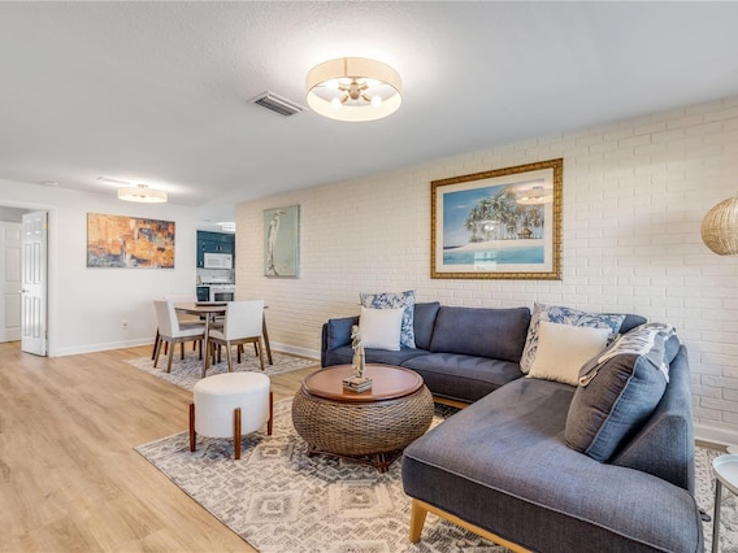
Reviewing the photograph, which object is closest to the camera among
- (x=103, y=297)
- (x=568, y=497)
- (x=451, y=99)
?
(x=568, y=497)

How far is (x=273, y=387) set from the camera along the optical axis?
3.95 meters

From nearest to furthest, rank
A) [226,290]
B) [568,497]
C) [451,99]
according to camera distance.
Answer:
[568,497] < [451,99] < [226,290]

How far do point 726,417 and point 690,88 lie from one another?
2.19m

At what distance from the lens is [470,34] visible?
189cm

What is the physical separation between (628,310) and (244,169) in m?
4.00

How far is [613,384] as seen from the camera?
140cm

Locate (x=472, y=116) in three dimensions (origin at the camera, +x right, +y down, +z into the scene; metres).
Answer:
(0.78, -1.20, 2.89)

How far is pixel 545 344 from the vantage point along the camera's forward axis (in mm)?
2651

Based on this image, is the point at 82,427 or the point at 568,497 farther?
the point at 82,427

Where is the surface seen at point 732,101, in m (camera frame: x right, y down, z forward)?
(2.44, -1.17, 2.53)

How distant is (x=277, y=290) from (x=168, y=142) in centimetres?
277

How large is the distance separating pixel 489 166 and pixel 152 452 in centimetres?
354

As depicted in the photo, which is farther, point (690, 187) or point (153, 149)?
point (153, 149)

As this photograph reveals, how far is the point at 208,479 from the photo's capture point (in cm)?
220

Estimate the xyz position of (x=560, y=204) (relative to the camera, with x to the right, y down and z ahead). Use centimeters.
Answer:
(163, -61, 325)

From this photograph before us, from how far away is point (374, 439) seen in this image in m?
2.16

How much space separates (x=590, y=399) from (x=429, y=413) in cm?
108

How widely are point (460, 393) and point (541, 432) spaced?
123cm

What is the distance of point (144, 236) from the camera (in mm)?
6369

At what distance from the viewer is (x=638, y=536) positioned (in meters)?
1.08

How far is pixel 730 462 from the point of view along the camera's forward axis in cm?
129
